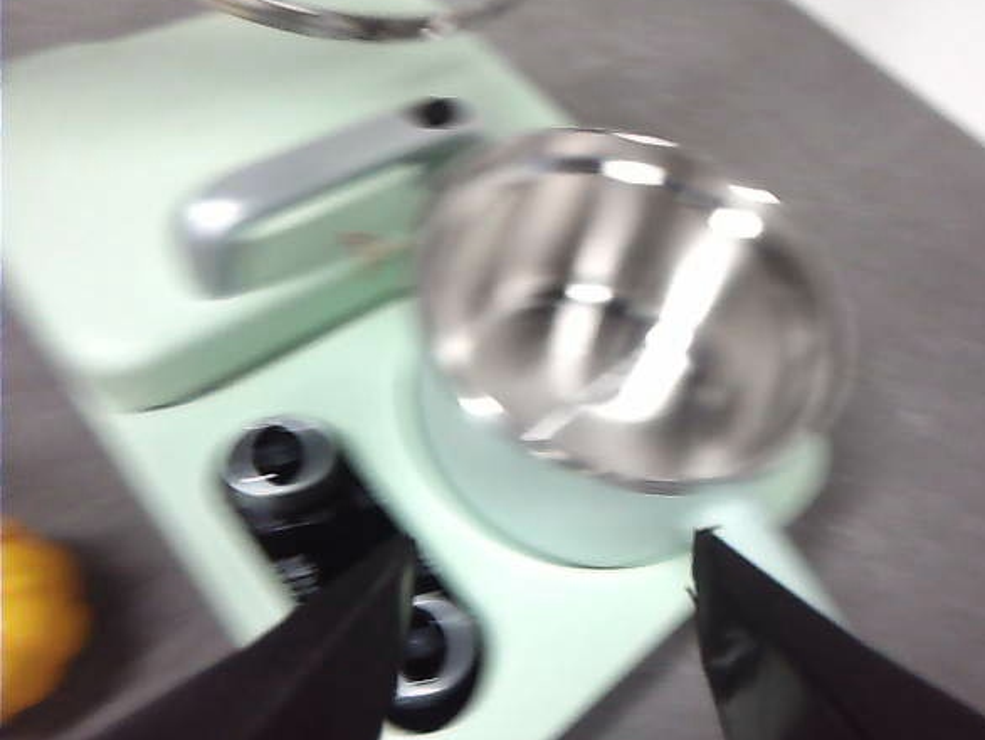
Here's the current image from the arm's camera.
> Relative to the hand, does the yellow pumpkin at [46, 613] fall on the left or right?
Left
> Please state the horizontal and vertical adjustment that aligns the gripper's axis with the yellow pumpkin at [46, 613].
Left by 18.2 centimeters, down by 10.6 centimeters
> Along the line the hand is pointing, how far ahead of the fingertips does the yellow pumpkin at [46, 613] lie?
Approximately 12.0 centimeters
